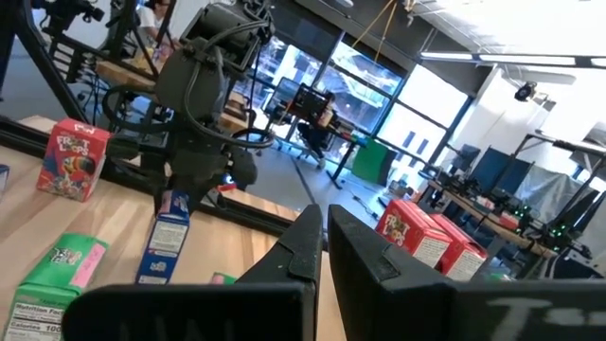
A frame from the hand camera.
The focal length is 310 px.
Question: Check whether the distance from the camera to the person at pixel (x=323, y=116) exceeds 8 ft.
(1) Yes (2) No
Answer: (1) Yes

Question: Check whether the distance from the camera to the point at (x=166, y=237) exceeds 3 ft.
(1) No (2) Yes
Answer: (1) No

Question: Check whether the distance from the camera to the point at (x=488, y=180) exceeds 20 ft.
(1) No (2) Yes
Answer: (1) No

Question: Check whether the distance from the camera to the point at (x=164, y=25) exceeds 13 ft.
(1) Yes (2) No
Answer: (2) No

Question: Check whether the distance from the camera to the point at (x=477, y=80) exceeds 7 ft.
(1) No (2) Yes
Answer: (2) Yes

Question: Check whether the distance from the camera to the point at (x=172, y=242) exceeds 2.3 ft.
(1) No (2) Yes
Answer: (1) No

Question: What is the distance between the camera and the point at (x=316, y=20)?
(1) 28.8 ft (2) 13.3 ft
Answer: (2) 13.3 ft

Question: The person at pixel (x=323, y=116) from the point at (x=488, y=180), distance?
(1) 4.5 ft (2) 7.0 ft
Answer: (2) 7.0 ft

